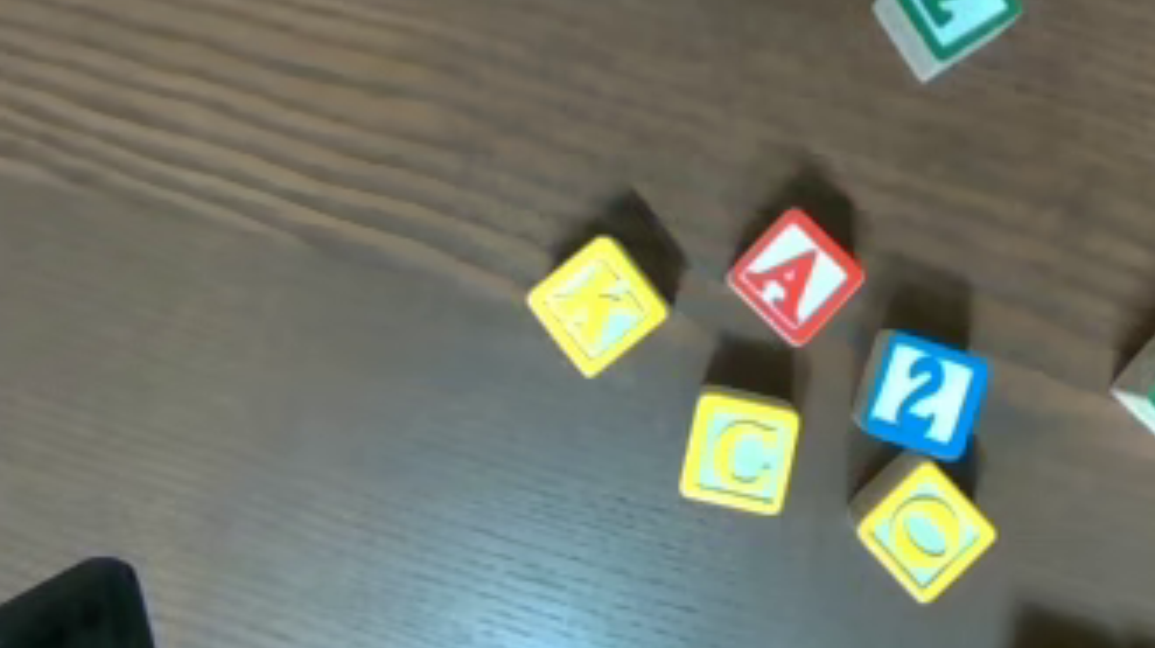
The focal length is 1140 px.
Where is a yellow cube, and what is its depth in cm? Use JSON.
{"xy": [596, 306], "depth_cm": 32.7}
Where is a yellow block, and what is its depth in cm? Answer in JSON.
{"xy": [925, 534], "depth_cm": 32.2}
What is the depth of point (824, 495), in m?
0.352
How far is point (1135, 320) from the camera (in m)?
0.353
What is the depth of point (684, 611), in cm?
35.1
